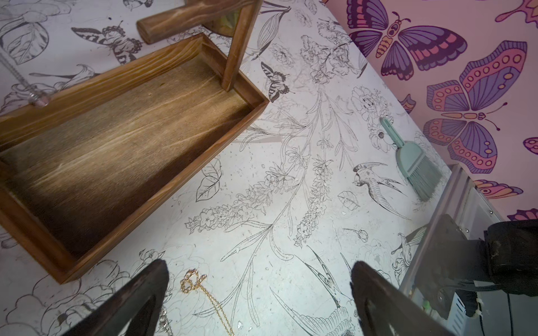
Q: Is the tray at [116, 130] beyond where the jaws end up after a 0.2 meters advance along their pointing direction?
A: No.
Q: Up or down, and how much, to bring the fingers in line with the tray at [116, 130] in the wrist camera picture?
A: Jog 0.016 meters up.
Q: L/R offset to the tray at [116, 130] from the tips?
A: Maybe 0.181 meters left.
